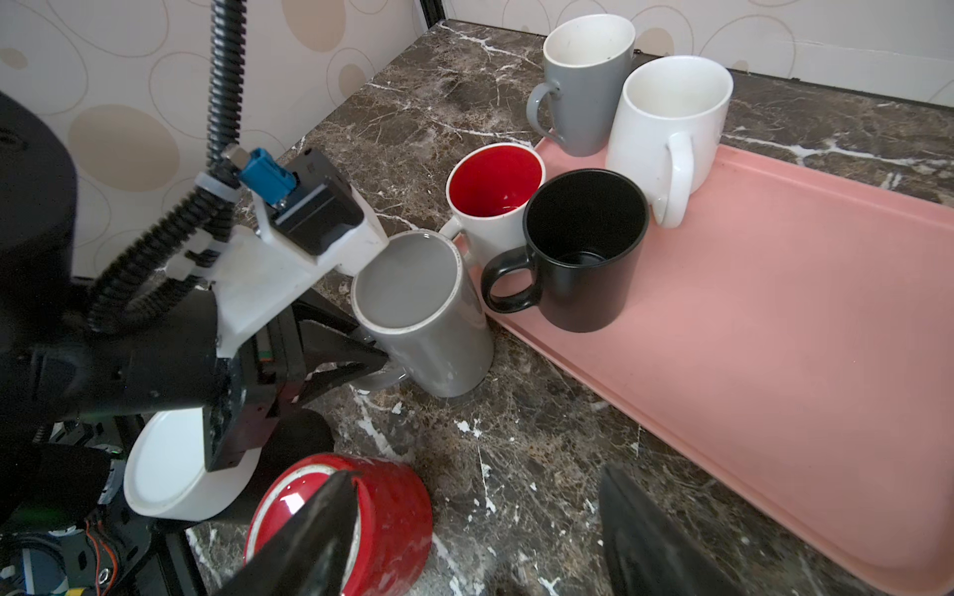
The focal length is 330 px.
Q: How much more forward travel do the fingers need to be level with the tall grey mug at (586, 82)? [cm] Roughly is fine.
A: Approx. 29 cm.
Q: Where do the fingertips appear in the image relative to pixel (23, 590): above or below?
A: Above.
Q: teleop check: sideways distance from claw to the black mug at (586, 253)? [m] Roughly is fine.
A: 0.11 m to the right.
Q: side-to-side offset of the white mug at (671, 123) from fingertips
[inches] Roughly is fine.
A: 6 in to the right.
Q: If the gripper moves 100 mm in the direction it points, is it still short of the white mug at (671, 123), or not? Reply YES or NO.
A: YES.
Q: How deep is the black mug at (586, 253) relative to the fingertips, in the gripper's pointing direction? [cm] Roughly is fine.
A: Approx. 23 cm.
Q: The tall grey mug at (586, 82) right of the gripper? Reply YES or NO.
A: YES.
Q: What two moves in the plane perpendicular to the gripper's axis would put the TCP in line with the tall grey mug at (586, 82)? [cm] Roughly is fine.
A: 10 cm to the right and 11 cm up.
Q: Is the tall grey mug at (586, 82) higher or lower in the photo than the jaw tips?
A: Higher.
